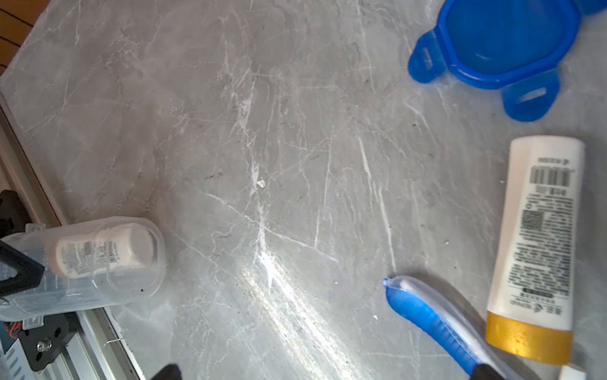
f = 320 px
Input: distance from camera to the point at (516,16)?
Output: Close to 20.7 centimeters.
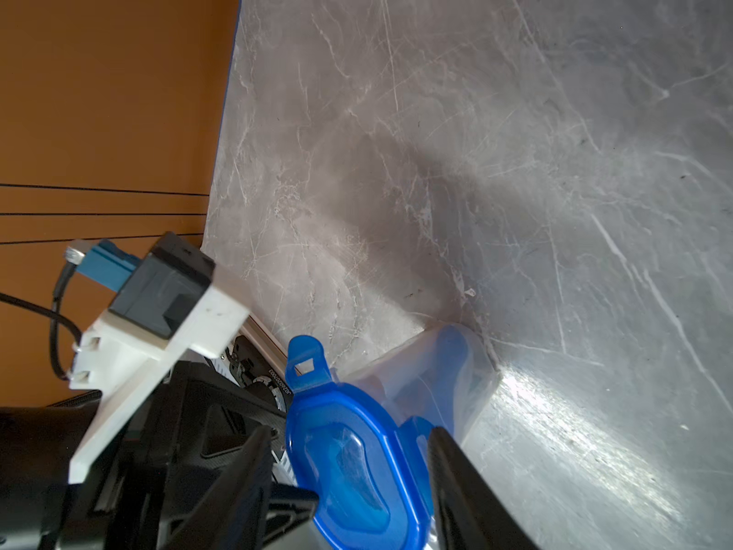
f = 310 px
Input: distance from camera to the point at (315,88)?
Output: Close to 31.5 centimeters.
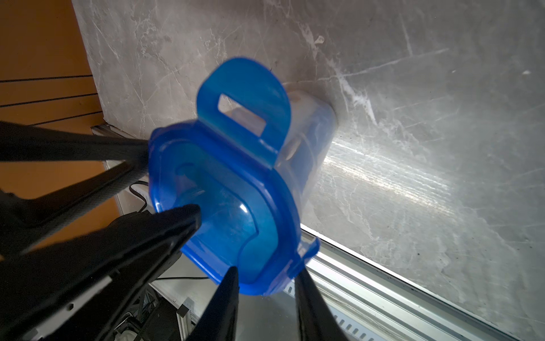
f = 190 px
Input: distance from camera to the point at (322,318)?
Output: Close to 6.3 centimeters.
